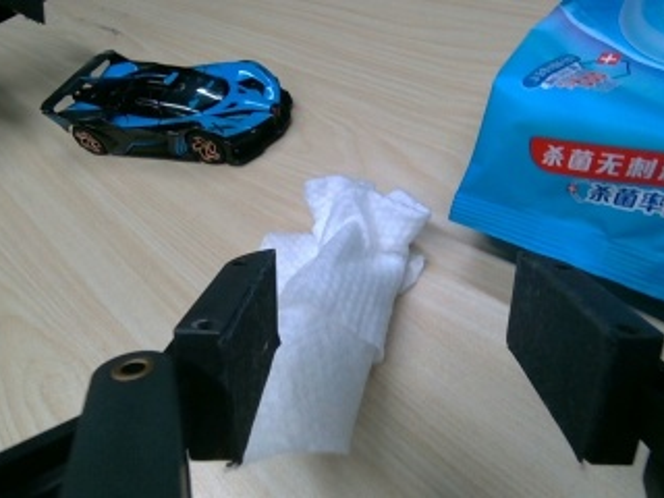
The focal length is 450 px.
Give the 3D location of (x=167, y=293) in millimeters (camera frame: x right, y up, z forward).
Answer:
(-73, -20, 204)

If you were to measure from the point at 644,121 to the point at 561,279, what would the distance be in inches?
2.98

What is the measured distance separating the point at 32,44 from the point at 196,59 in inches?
8.73

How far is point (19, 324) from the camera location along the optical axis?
0.212m

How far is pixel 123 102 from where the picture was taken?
0.881ft

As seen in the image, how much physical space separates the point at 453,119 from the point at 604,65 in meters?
0.090

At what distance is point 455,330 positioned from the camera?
16.1cm

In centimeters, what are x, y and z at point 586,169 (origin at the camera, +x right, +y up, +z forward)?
(7.8, 2.4, 13.5)

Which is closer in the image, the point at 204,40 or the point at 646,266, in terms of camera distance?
the point at 646,266

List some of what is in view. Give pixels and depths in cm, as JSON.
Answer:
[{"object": "crumpled white wipe", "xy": [353, 301], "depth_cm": 15.2}]

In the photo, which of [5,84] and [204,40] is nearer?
[204,40]

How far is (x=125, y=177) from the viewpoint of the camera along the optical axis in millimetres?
269

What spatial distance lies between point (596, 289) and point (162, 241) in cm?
19.8

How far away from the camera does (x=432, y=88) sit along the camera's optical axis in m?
0.256

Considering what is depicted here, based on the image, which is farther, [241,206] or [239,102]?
[239,102]

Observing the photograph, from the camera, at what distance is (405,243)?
17.8 cm

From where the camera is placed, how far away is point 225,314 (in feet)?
0.243

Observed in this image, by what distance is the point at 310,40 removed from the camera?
32.7cm
